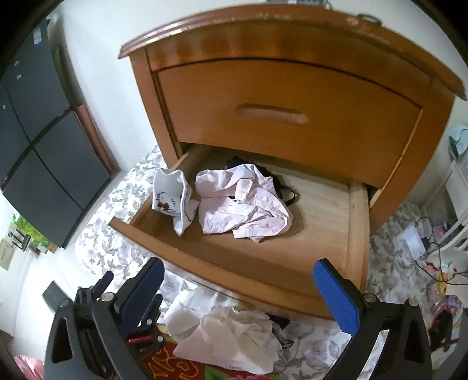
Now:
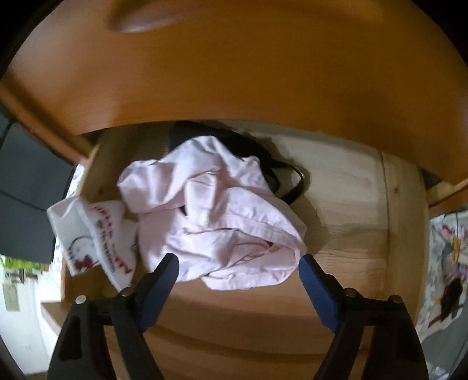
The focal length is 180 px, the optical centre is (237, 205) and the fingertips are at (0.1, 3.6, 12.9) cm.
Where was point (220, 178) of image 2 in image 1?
[254, 182]
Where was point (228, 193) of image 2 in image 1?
[256, 189]
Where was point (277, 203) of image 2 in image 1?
[279, 199]
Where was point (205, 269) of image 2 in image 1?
[239, 221]
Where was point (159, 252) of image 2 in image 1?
[213, 213]
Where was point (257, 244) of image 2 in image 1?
[266, 213]
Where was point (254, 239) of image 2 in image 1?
[265, 211]
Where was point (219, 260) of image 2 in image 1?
[246, 217]
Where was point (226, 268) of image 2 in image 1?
[249, 222]
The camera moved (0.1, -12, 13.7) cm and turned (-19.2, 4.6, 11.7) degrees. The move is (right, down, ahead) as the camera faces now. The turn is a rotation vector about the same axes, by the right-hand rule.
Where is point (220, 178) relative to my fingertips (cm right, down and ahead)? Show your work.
Match in image 1: (254, 182)
Lens distortion: small
With the camera's turn undone = (254, 182) rotated by (19.2, -4.6, -11.7) degrees = (228, 114)
Shift in y = 114 - 178 = -64 px
Pixels from centre = 114 - 205 = -91 px
Depth = (focal length * move down - pixels from centre * move ahead) / shift = (180 * (-12) - (-91) * 13.7) / (-64) = (-2160 - (-1246.7)) / (-64) = -913.3 / (-64) = 14.3 cm
Right of the camera = (x - centre x) * depth / focal length = (220 - 237) * 14.3 / 180 = -1.4 cm
Down from the camera = (y - centre y) * depth / focal length = (178 - 205) * 14.3 / 180 = -2.1 cm
From the fingertips = (right, down, depth) - fingertips = (-1.4, -2.1, 14.3) - (0.1, 3.6, 12.9) = (-1.5, -5.7, 1.4) cm
If I closed now, would that point be between the fingertips? no
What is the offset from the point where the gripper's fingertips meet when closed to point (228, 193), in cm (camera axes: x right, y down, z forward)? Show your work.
Match in image 1: (256, 189)
Lens distortion: small
With the camera's turn undone = (256, 189) rotated by (19.2, -4.6, -11.7) degrees = (232, 122)
Shift in y = 122 - 193 = -71 px
Pixels from centre = 122 - 205 = -83 px
Depth = (focal length * move down - pixels from centre * move ahead) / shift = (180 * (-12) - (-83) * 13.7) / (-71) = (-2160 - (-1137.1)) / (-71) = -1022.9 / (-71) = 14.4 cm
Right of the camera = (x - centre x) * depth / focal length = (228 - 237) * 14.4 / 180 = -0.7 cm
Down from the camera = (y - centre y) * depth / focal length = (193 - 205) * 14.4 / 180 = -1.0 cm
From the fingertips = (right, down, depth) - fingertips = (-0.7, -1.0, 14.4) - (0.1, 3.6, 12.9) = (-0.8, -4.6, 1.5) cm
If I closed now, would that point be between the fingertips? no
